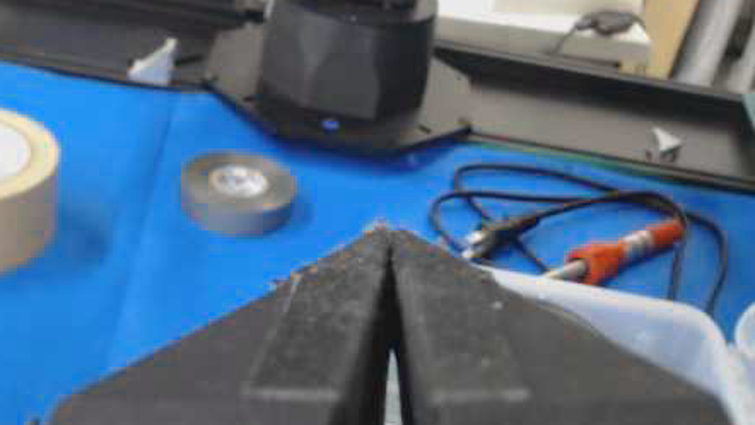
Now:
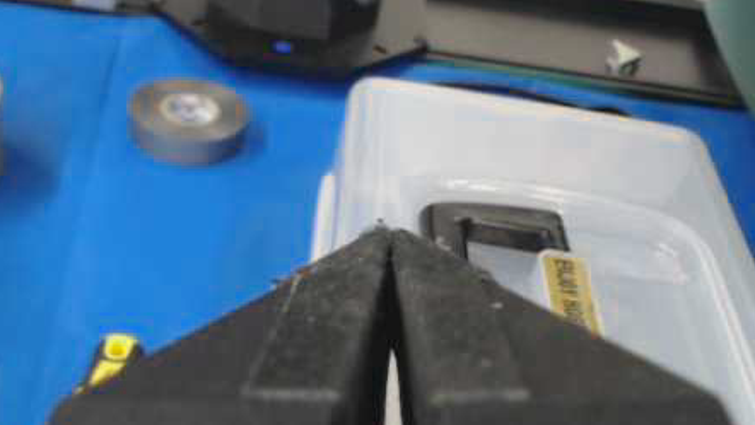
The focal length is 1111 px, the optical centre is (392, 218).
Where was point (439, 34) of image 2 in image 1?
[482, 117]
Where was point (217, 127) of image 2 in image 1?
[266, 199]
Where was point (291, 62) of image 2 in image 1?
[338, 139]
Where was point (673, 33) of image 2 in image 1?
[713, 123]
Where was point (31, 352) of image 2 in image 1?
hidden
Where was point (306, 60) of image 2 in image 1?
[353, 138]
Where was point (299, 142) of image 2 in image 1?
[345, 216]
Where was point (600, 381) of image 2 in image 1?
on the gripper
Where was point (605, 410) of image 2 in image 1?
on the gripper
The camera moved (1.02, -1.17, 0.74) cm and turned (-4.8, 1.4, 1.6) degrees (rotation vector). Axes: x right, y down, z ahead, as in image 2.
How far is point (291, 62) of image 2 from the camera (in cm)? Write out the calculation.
Same point in image 1: (338, 139)
Lens distortion: small
With the camera's turn undone = (338, 139) rotated by (4.8, -1.4, -1.6) degrees = (307, 46)
Parallax in x = 307 - 291 = 16 px
Pixels from centre = 307 - 392 = -85 px
Depth = (focal length · move right - pixels from centre · move ahead) / parallax = (1111 · 1.02 - (-85) · 0.74) / 16 = (1133.22 - (-62.9)) / 16 = 1196.12 / 16 = 74.8 cm
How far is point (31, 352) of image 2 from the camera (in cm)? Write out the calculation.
Same point in image 1: hidden, so can't triangulate
Depth ≈ 51.8 cm
